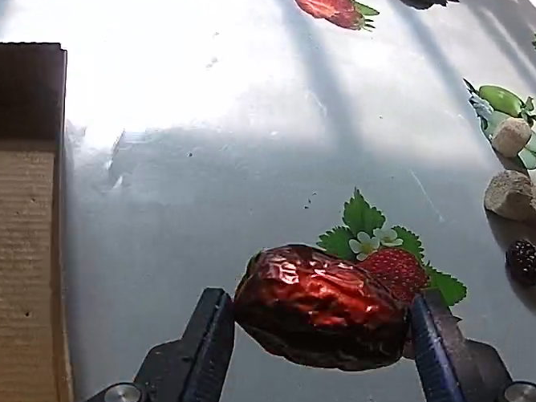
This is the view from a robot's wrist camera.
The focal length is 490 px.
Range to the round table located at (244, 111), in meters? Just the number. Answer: 0.280
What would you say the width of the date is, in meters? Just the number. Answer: 0.028
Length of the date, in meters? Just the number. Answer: 0.043
